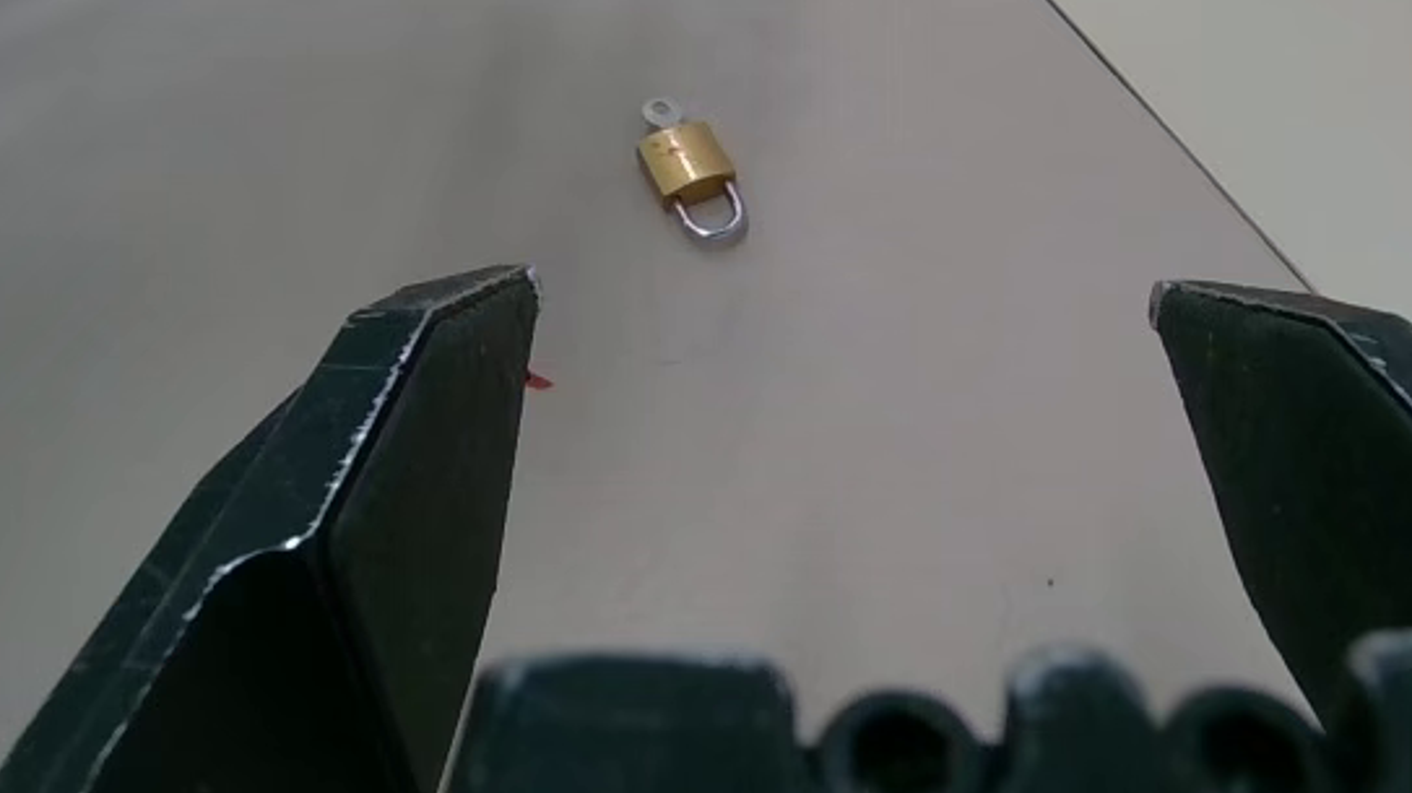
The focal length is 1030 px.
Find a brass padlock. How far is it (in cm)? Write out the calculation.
Position in the image: (685, 159)
Opposite edges: (658, 189), (724, 153)
Apparent size = sqrt((724 - 658)**2 + (189 - 153)**2) = 75 px
Physical size ~ 2.2 cm
Depth = focal length * physical size / apparent size = 1030 * 2.2 / 75 = 30.2 cm
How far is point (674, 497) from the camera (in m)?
0.245
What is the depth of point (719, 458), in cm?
25.2
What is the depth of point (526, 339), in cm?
10.2
